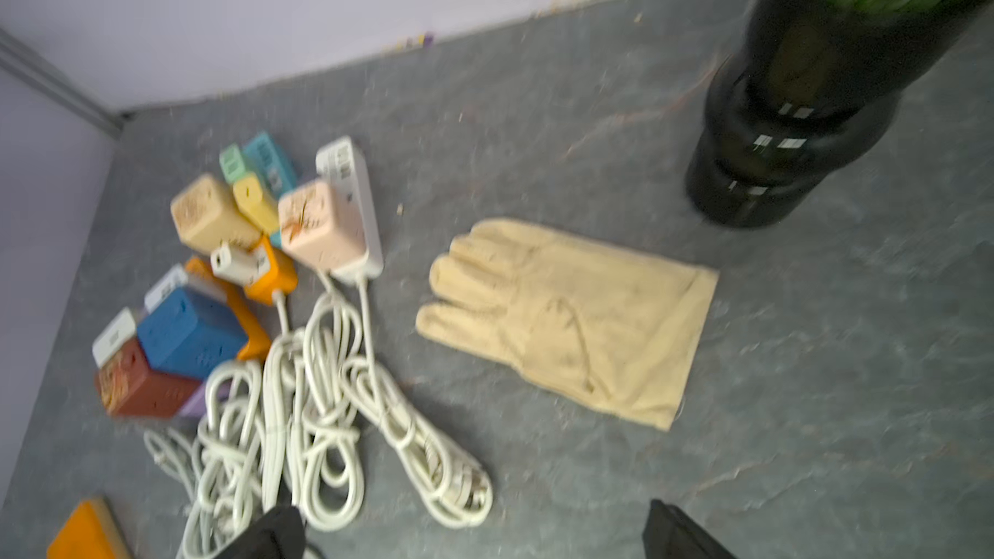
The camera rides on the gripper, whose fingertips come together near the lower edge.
Left or right of the gripper: the red cube socket seen at <136, 391>? Answer in JSON.
=> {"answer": "left"}
which way to nudge the arm for the cream glove seen at <589, 314>, left or right
Answer in JSON.
=> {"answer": "right"}
How far ahead, along the approach direction, is the cream glove seen at <589, 314> from the gripper fingers (cm)? Answer in JSON.
=> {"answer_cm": 23.4}
